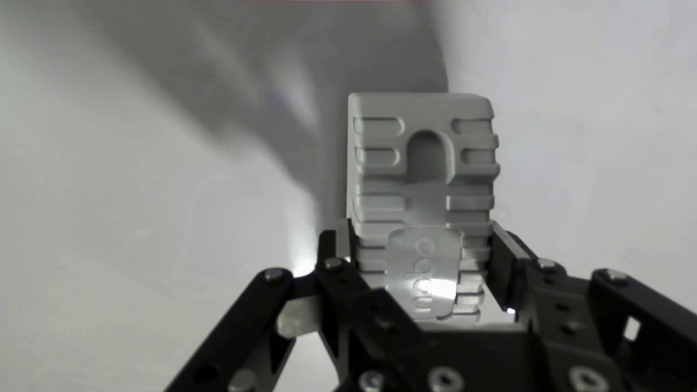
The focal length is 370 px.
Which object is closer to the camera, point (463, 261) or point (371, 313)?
point (371, 313)

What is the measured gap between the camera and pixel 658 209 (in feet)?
0.706

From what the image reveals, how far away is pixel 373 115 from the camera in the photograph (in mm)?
140

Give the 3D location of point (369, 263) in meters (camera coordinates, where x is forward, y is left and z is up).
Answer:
(0.148, -0.011, -0.027)

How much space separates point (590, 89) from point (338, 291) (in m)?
0.167

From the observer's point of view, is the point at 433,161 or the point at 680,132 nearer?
the point at 433,161

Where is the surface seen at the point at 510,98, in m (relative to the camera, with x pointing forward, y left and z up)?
(0.184, -0.083, 0.048)

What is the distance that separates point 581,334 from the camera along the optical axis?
0.285ft

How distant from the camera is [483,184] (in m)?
0.145

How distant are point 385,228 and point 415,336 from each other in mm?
62

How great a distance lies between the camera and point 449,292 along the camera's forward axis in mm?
152

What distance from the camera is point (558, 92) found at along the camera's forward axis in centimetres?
18.5

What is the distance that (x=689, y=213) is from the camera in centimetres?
21.8

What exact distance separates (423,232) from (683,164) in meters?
0.168

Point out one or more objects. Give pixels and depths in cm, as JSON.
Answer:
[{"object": "grey eraser", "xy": [425, 207], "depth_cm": 14.5}]

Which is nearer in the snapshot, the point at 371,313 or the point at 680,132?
the point at 371,313

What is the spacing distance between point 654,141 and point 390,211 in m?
0.161

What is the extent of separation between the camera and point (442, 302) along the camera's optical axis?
0.152 metres
